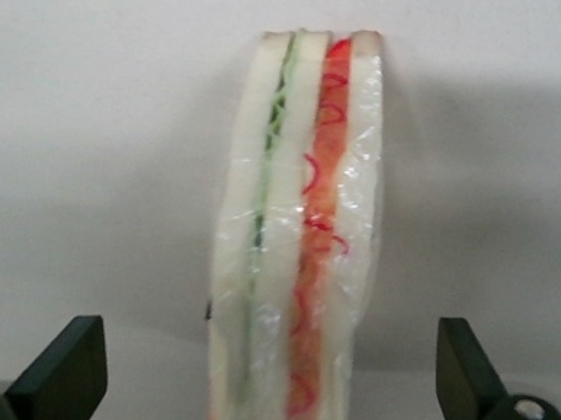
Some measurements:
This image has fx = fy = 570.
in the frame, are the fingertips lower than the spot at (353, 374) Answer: no
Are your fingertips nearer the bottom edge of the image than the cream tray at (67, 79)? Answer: yes
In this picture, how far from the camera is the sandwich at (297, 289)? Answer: 16.1 cm
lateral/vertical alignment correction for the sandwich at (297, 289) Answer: right 0.6 cm, up 1.1 cm
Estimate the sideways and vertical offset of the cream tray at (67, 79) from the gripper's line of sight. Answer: left 9.1 cm, up 6.7 cm
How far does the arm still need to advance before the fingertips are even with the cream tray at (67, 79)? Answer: 8.3 cm
